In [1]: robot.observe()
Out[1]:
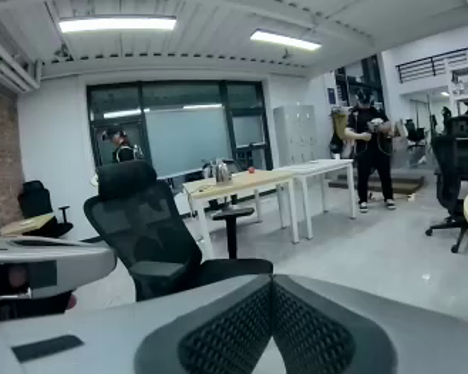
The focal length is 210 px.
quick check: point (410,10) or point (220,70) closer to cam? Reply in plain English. Of point (410,10) and point (220,70), the lower depth value goes to point (410,10).
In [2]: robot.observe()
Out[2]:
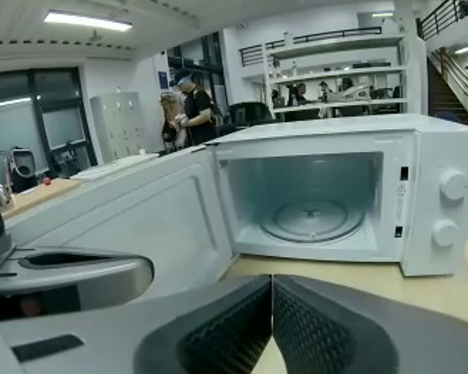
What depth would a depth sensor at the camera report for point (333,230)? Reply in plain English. Along the camera's viewing axis, point (333,230) is 0.41 m out.
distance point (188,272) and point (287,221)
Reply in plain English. Between point (188,272) and point (287,221), the distance is 0.25 m.
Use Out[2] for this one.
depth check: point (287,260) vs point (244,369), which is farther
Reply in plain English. Depth comparison of point (287,260) and point (244,369): the farther is point (287,260).
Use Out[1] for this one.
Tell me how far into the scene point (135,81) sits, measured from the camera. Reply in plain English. The depth of point (135,81) is 3.66 m.
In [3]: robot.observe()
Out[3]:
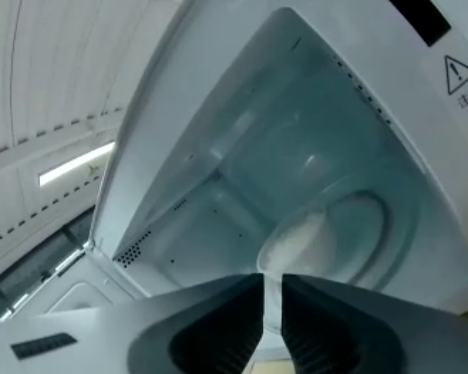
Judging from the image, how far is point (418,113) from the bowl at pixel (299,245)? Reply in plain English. A string stretched from point (418,113) to the bowl at pixel (299,245) would measure 0.16 m.
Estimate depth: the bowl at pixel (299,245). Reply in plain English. The distance between the lens and the bowl at pixel (299,245) is 0.20 m.
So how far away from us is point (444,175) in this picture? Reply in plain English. In camera coordinates, point (444,175) has a depth of 0.07 m.
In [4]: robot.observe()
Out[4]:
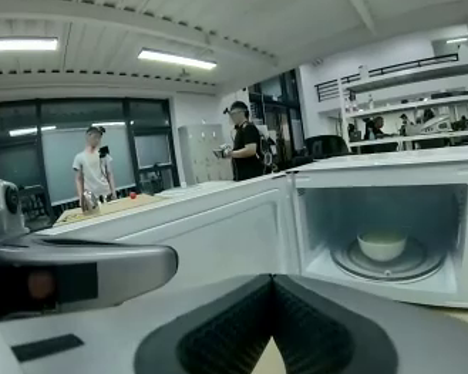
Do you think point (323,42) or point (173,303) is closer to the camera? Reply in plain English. Comparing how far point (323,42) and point (173,303) are from the camera, the nearer is point (173,303).
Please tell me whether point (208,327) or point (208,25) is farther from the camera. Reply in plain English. Of point (208,327) and point (208,25), the more remote from the camera is point (208,25).
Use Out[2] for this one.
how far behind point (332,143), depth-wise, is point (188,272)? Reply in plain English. Relative to point (332,143), point (188,272) is further back by 0.08 m.
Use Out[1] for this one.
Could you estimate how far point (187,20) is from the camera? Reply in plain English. Looking through the camera, point (187,20) is about 2.48 m away.
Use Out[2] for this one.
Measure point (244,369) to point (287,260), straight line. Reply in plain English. The vector from point (244,369) to point (287,260) has a length of 0.37 m.
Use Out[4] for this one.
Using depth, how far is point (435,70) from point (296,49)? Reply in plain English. A string stretched from point (435,70) to point (296,49) would measure 2.47 m.
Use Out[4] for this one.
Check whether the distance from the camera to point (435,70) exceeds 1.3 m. yes
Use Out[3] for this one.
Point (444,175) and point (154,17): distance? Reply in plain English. Going straight from point (444,175) to point (154,17) covers 3.03 m.
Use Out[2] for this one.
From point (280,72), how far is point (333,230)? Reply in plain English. Straight-line distance, point (280,72) to point (333,230): 3.07 m.
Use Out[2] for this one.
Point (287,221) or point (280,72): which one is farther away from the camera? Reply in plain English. Checking point (287,221) against point (280,72), the farther from the camera turns out to be point (280,72).
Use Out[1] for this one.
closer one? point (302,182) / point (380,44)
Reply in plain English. Between point (302,182) and point (380,44), the one that comes first in depth is point (302,182).
